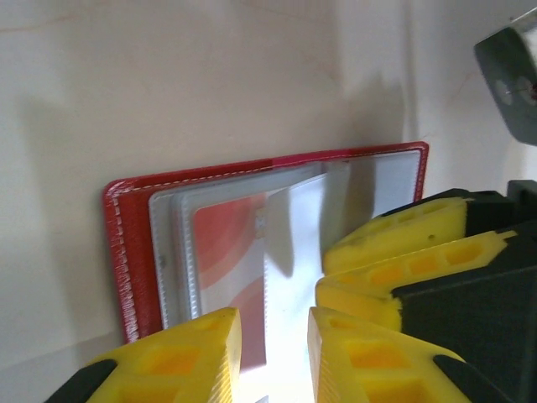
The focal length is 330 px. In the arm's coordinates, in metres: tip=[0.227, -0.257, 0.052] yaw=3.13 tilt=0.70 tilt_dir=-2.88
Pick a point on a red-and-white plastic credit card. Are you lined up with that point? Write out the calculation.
Red-and-white plastic credit card: pixel (226, 260)
Where the gripper would land, going straight down: (228, 289)
Gap right in the picture ≈ 0.000 m
Gap up in the picture ≈ 0.011 m
Picture right, in the arm's axes = (cos(yaw), sin(yaw)) = (cos(3.13), sin(3.13)) = (-1.000, 0.012)
Picture up, in the arm's axes = (-sin(yaw), cos(yaw)) = (-0.012, -1.000)
Move = gap right × picture right + gap up × picture up = 0.000 × (-1.000, 0.012) + 0.011 × (-0.012, -1.000) = (0.000, -0.011) m
Goal = tip + move = (0.227, -0.257) + (0.000, -0.011) = (0.227, -0.268) m
Length of the move = √(0.000² + (-0.011)²) = 0.011 m
Lined up (within 0.02 m)? 0.011 < 0.02, so yes
